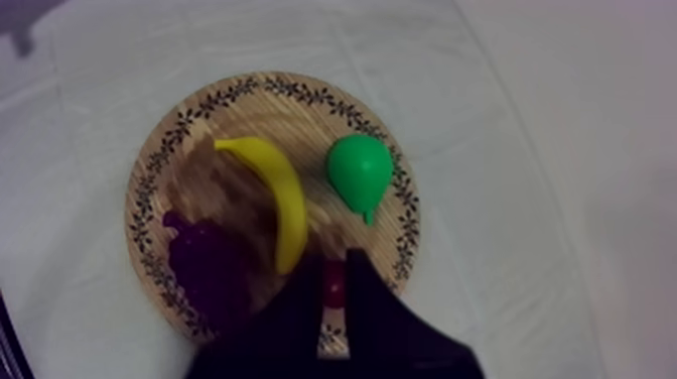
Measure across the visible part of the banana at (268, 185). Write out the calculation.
Real size ~ 12.4 cm
Endpoints: (244, 137), (301, 252)
Size in the image = sqrt((301 - 244)**2 + (252 - 137)**2) = 128 px
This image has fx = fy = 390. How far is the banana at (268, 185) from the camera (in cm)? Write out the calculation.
Depth = focal length * real size / size in the image = 390 * 12.4 / 128 = 37.8 cm
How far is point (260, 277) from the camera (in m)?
0.37
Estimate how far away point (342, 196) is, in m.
0.40
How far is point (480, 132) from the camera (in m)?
0.48
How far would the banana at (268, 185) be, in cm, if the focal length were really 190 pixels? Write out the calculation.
Depth = focal length * real size / size in the image = 190 * 12.4 / 128 = 18.4 cm
